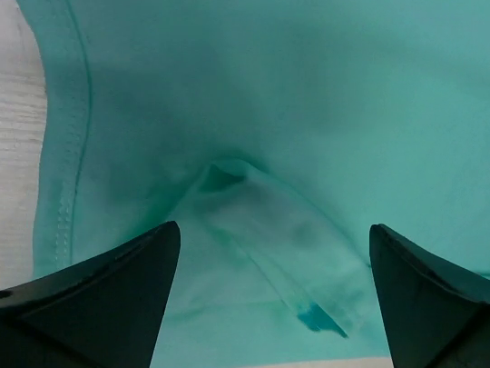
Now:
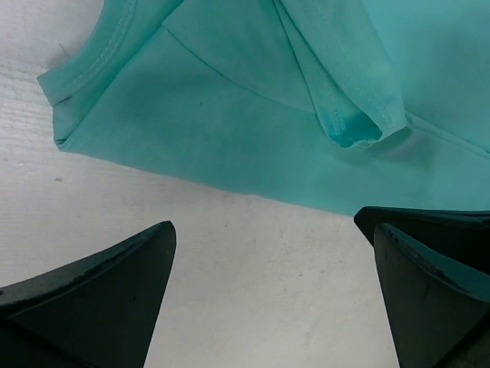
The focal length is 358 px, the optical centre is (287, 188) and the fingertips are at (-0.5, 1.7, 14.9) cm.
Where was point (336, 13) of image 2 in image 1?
[297, 235]
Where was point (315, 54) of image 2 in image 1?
[278, 265]
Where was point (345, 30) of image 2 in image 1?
[308, 244]
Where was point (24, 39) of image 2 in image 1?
out of view
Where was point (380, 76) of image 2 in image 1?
[348, 273]
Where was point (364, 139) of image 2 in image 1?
[331, 332]
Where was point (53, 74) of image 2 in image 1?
out of view
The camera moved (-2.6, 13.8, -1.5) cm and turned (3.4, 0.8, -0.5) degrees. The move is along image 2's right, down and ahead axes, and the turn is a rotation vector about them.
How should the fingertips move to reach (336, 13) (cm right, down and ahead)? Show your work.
Same point in image 1: (297, 235)
Lens distortion: small
Corrected for the turn = (297, 235) rotated by (-3.4, -0.8, 0.5) degrees = (292, 257)
Disparity in y = 257 - 13 = 244 px
Pixels from centre = 257 - 188 = 69 px
Depth = (focal length × move down - pixels from centre × move ahead) / disparity = (358 × 13.8 - 69 × (-1.5)) / 244 = (4940.4 - (-103.5)) / 244 = 5043.9 / 244 = 20.7 cm
Right of the camera = (x - centre x) × depth / focal length = (336 - 287) × 20.7 / 358 = 2.8 cm
Down from the camera = (y - centre y) × depth / focal length = (13 - 188) × 20.7 / 358 = -10.1 cm
Offset = (right, down, depth) - fingertips = (2.8, -10.1, 20.7) - (-0.5, 1.7, 14.9) = (3.3, -11.8, 5.8) cm
Between the fingers? no
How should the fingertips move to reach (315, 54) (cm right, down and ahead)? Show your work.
Same point in image 1: (278, 265)
Lens distortion: small
Corrected for the turn = (278, 265) rotated by (-3.4, -0.8, 0.5) degrees = (272, 287)
Disparity in y = 287 - 54 = 233 px
Pixels from centre = 287 - 188 = 99 px
Depth = (focal length × move down - pixels from centre × move ahead) / disparity = (358 × 13.8 - 99 × (-1.5)) / 233 = (4940.4 - (-148.5)) / 233 = 5088.9 / 233 = 21.8 cm
Right of the camera = (x - centre x) × depth / focal length = (315 - 287) × 21.8 / 358 = 1.7 cm
Down from the camera = (y - centre y) × depth / focal length = (54 - 188) × 21.8 / 358 = -8.2 cm
Offset = (right, down, depth) - fingertips = (1.7, -8.2, 21.8) - (-0.5, 1.7, 14.9) = (2.2, -9.9, 6.9) cm
Between the fingers? no
